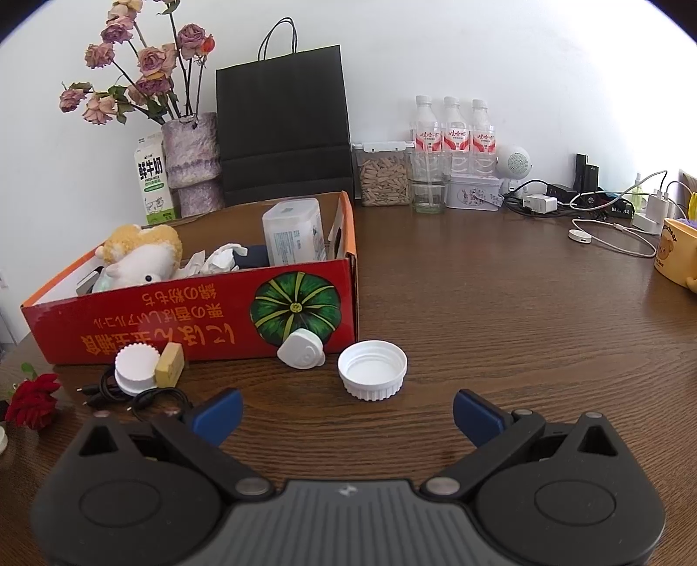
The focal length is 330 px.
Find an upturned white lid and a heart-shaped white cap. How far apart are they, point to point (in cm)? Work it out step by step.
Upturned white lid: pixel (373, 370), depth ≈ 19.0 cm
Heart-shaped white cap: pixel (301, 352), depth ≈ 20.5 cm
Difference in the image plane ≈ 4.6 cm
Depth difference = 20.5 - 19.0 = 1.5 cm
Distance = √(difference in the image plane² + depth difference²) = √(4.6² + 1.5²) = 4.8 cm
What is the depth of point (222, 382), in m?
0.206
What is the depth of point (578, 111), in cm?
51.8
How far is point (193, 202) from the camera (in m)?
0.592
